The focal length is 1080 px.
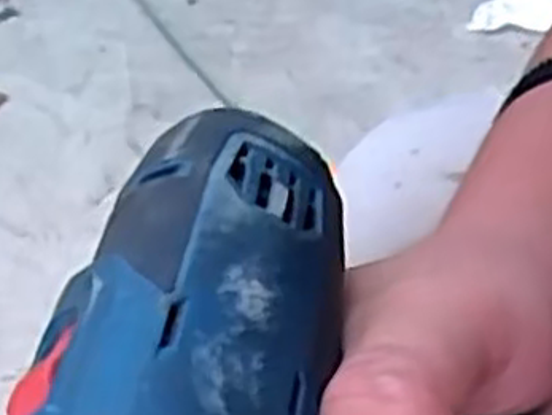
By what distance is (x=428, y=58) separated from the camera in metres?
1.35

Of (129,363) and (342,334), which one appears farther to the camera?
(342,334)

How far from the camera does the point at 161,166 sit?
0.23 meters

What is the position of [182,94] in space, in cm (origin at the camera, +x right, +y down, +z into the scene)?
(-11.4, -13.7, 130.1)

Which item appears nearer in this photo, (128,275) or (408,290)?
(128,275)

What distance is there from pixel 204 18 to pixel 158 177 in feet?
3.81

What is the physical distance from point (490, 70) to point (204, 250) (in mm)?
1175

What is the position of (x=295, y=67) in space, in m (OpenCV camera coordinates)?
(0.022, -0.168, 1.304)

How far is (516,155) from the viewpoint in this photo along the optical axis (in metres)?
0.33

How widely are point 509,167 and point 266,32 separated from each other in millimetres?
1058

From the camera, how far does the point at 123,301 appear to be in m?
0.20

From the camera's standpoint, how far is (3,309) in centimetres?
104.9

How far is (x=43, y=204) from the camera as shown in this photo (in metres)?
1.14

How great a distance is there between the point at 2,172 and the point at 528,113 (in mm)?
890

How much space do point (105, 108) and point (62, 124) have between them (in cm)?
5.5

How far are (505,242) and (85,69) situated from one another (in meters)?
1.06

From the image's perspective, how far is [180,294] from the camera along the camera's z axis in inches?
7.88

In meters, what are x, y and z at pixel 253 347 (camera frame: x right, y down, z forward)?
(-0.004, 0.026, 0.200)

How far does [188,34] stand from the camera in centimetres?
134.7

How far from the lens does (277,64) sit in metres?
1.31
